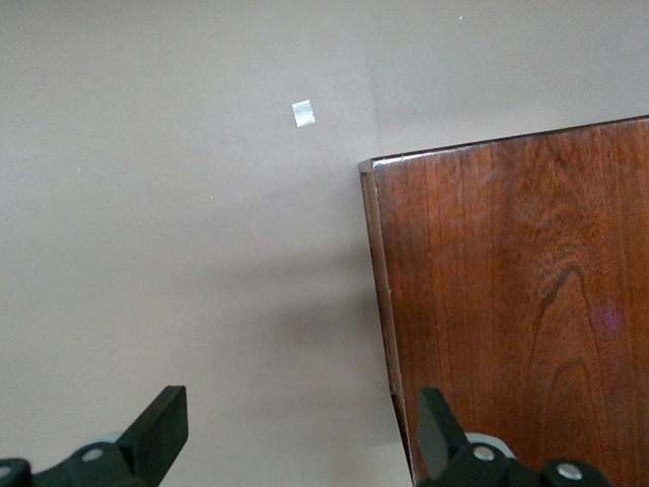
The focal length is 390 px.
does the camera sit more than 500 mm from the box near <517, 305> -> Nope.
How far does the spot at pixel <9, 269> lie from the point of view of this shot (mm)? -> 553 mm.
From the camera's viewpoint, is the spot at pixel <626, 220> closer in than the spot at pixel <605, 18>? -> Yep.
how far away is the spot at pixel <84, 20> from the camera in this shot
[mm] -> 492 mm.
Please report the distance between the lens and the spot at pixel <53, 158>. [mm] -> 524 mm.
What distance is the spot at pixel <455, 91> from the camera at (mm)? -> 504 mm.
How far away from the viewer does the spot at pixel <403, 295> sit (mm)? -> 339 mm.
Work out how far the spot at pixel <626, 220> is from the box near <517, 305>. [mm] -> 112 mm.
